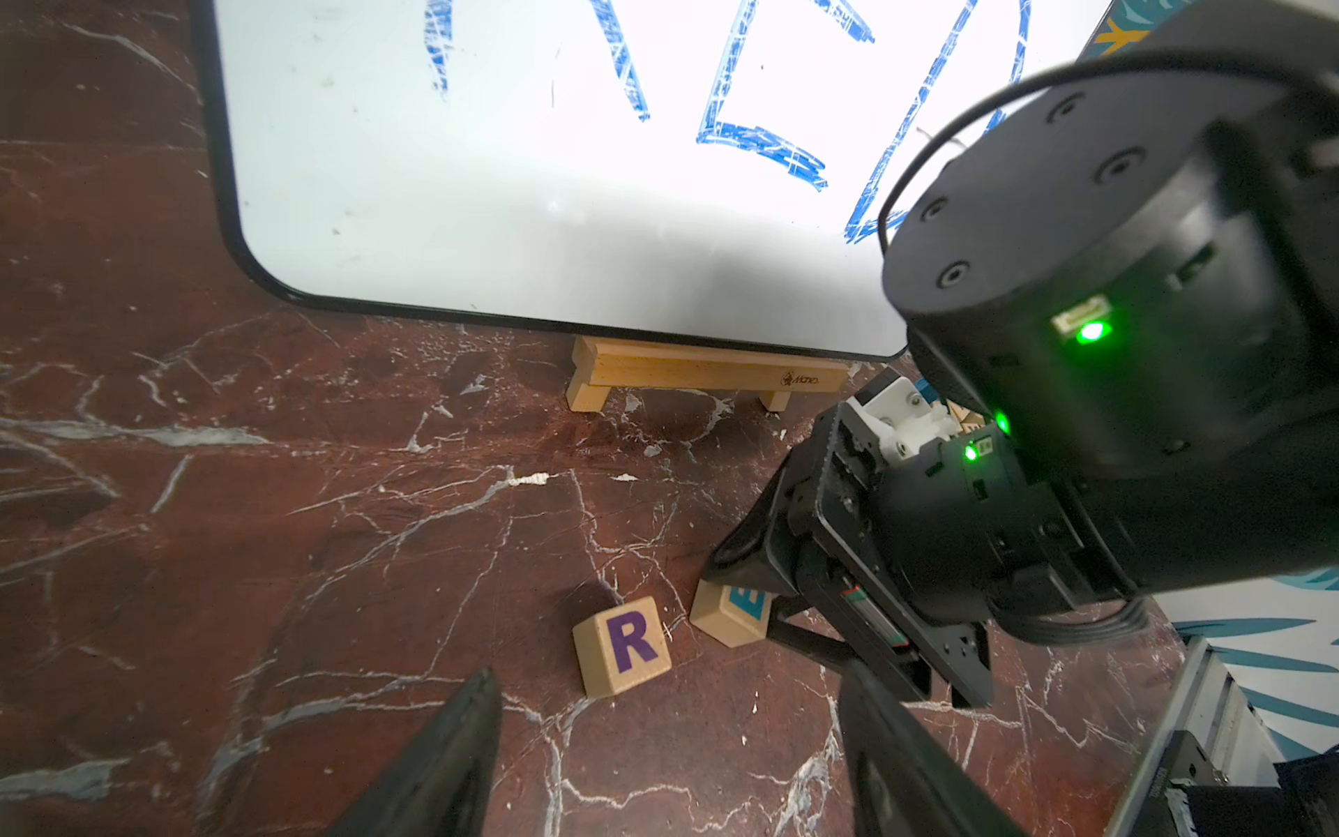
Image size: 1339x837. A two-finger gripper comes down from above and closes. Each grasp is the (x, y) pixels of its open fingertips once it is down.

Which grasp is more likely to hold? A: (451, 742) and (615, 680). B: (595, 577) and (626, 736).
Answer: B

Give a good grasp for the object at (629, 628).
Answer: [[599, 593], [626, 715]]

